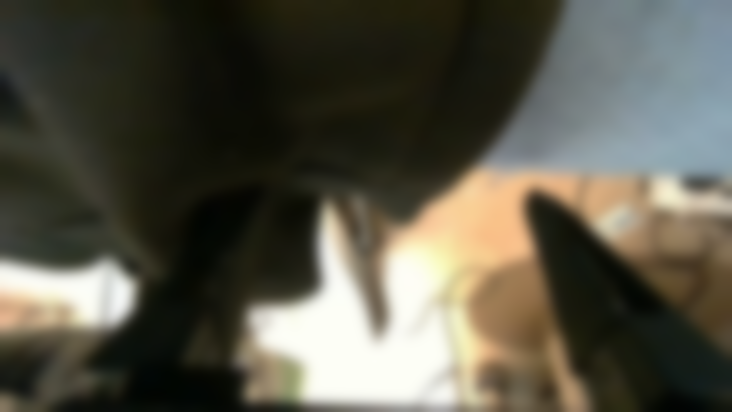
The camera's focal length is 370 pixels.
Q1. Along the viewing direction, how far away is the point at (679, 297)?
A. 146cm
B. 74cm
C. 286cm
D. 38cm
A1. B

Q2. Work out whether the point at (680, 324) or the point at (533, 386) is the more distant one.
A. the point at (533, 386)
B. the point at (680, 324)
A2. A

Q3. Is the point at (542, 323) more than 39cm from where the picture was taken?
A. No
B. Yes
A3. B

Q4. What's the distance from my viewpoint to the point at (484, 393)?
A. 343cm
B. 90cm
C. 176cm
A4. B

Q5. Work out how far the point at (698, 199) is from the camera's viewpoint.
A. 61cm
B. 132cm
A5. A

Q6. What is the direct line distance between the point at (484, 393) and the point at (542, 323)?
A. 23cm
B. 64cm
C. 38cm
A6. A

